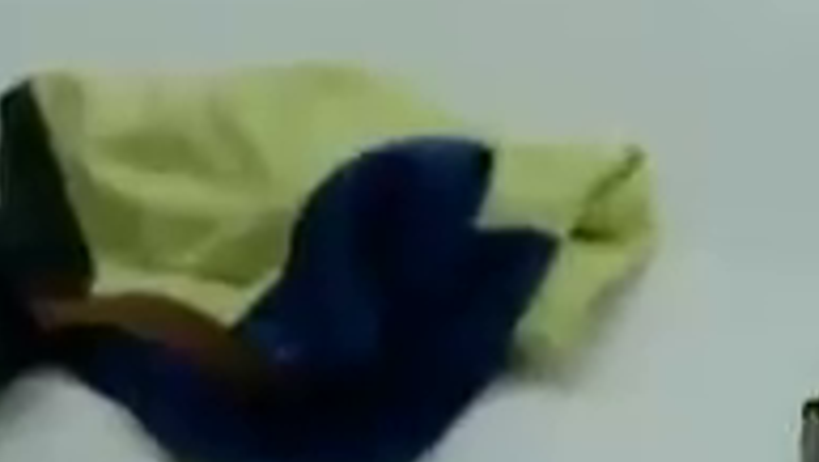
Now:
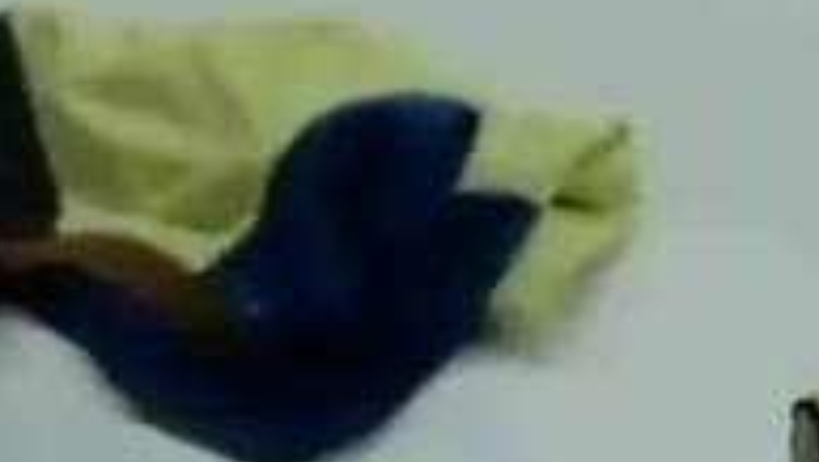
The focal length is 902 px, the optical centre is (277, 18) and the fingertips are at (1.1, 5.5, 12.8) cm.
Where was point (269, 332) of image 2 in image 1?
[299, 376]
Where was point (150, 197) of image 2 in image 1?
[179, 253]
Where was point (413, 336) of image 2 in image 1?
[441, 372]
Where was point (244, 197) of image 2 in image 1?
[270, 248]
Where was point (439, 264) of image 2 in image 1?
[461, 301]
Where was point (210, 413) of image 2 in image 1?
[244, 458]
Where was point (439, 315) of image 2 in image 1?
[464, 350]
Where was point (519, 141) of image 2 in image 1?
[534, 176]
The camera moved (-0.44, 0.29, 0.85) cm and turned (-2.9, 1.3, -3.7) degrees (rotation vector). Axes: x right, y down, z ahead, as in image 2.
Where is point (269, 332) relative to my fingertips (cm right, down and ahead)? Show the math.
Same point in image 1: (299, 376)
Lens distortion: too large to triangulate
Depth ≈ 27.0 cm
Right of the camera ≈ -0.3 cm
Down from the camera ≈ 9.8 cm
Offset = (right, down, depth) − fingertips = (-0.3, 9.8, 27.0) − (1.1, 5.5, 12.8) = (-1.4, 4.3, 14.2) cm
Between the fingers? no
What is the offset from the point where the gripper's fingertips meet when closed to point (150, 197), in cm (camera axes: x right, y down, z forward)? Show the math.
Same point in image 1: (179, 253)
Lens distortion: small
Without the rotation = (179, 253) rotated by (2.9, -1.3, 3.7) degrees = (146, 198)
Parallax in x = 146 − 150 = -4 px, too small to triangulate
Depth ≈ 33.2 cm
Right of the camera ≈ -4.8 cm
Down from the camera ≈ 6.7 cm
Offset = (right, down, depth) − fingertips = (-4.8, 6.7, 33.2) − (1.1, 5.5, 12.8) = (-5.9, 1.2, 20.4) cm
Between the fingers? no
